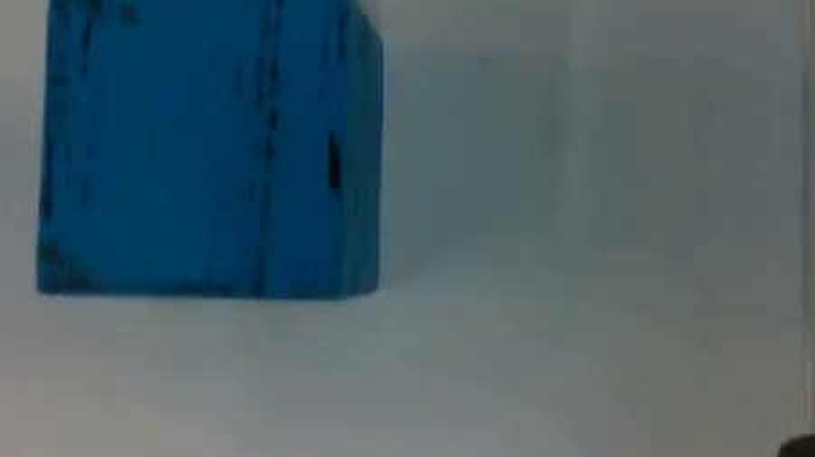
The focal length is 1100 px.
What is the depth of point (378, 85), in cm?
21.7
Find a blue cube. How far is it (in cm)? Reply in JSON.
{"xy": [208, 139], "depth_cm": 17.5}
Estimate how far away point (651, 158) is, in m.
0.220
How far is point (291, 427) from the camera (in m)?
0.221
